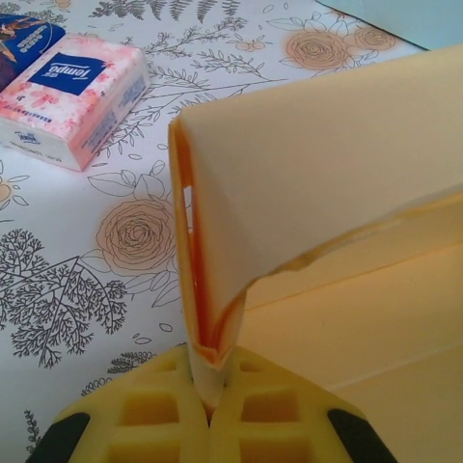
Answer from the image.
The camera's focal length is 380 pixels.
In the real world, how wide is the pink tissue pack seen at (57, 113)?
5.5 cm

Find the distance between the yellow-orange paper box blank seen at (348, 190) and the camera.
5.5 cm

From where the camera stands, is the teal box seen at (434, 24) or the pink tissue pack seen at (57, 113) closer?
the pink tissue pack

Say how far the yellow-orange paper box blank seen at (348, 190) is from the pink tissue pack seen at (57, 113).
15.9 cm

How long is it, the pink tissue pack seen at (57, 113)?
7.9 cm

